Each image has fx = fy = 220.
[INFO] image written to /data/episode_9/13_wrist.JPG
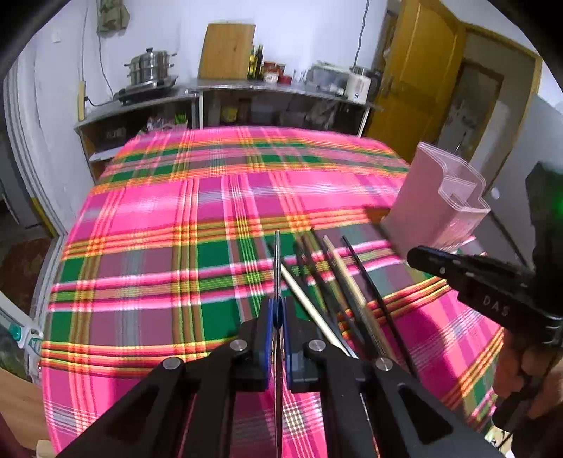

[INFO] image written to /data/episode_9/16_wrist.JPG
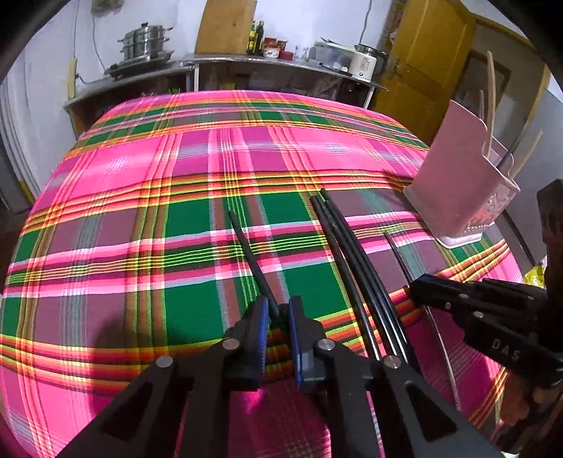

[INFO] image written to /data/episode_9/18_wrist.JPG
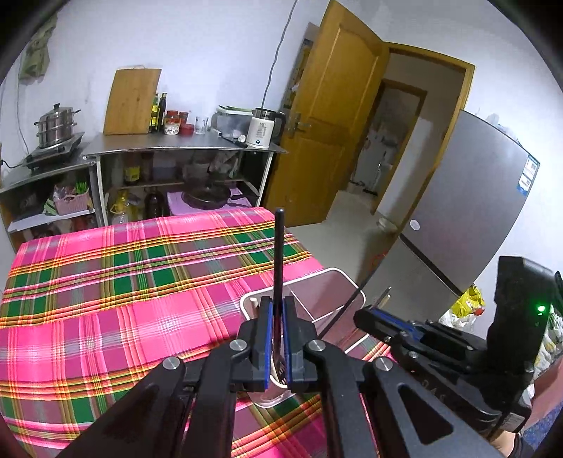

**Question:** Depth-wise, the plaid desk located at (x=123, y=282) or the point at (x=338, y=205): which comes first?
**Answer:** plaid desk located at (x=123, y=282)

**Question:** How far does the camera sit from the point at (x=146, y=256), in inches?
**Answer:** 14.8

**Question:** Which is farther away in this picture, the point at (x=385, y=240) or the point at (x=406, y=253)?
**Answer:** point at (x=385, y=240)

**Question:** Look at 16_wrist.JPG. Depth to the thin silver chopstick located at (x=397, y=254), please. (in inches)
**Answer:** 6.8

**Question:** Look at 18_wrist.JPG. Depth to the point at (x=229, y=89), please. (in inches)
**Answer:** 47.4

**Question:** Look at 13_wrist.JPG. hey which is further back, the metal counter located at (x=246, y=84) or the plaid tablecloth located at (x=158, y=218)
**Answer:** metal counter

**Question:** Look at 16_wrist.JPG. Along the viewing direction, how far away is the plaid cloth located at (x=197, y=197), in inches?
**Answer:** 6.7

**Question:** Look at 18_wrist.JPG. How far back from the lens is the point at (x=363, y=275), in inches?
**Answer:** 68.5

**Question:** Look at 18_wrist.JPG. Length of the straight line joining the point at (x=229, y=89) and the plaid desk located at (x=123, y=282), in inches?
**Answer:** 58.0

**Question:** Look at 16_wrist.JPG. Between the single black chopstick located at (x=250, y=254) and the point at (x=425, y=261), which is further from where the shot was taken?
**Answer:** point at (x=425, y=261)

